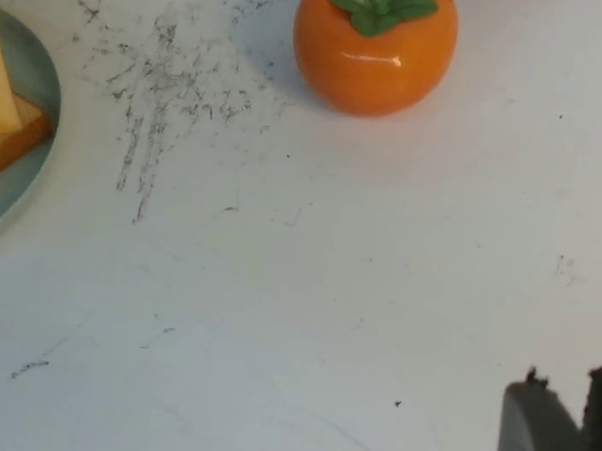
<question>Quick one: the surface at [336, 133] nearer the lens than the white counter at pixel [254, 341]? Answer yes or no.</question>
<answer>no</answer>
